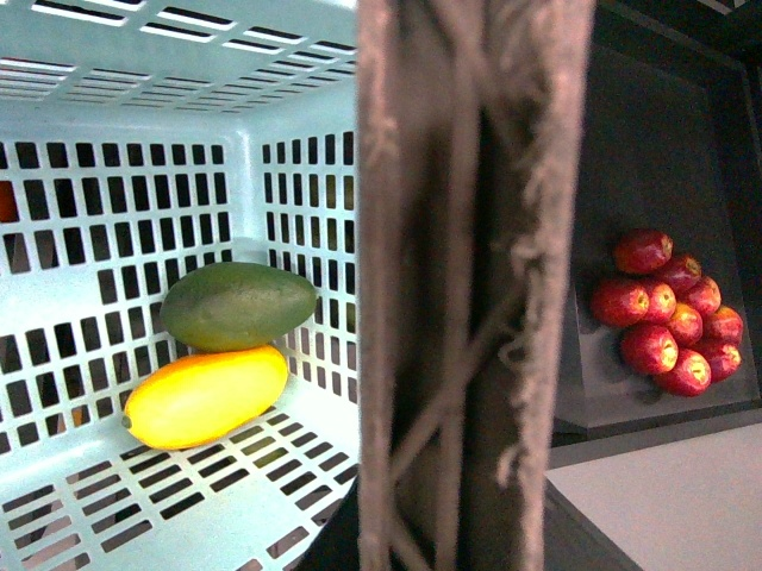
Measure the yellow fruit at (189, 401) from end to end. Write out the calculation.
Physical size ≈ 9.7 cm
Endpoints: (125, 416), (286, 380)
Size in pixels = √((286 - 125)² + (416 - 380)²) = 165 px
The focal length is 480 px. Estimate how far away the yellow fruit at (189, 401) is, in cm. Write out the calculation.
Distance = focal length × physical size / size in pixels = 480 × 9.7 / 165 = 28.2 cm
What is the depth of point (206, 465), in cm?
28.1
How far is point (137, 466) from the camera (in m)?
0.286
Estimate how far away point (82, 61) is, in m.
0.173
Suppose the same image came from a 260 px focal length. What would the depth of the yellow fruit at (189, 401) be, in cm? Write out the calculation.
Distance = focal length × physical size / size in pixels = 260 × 9.7 / 165 = 15.3 cm
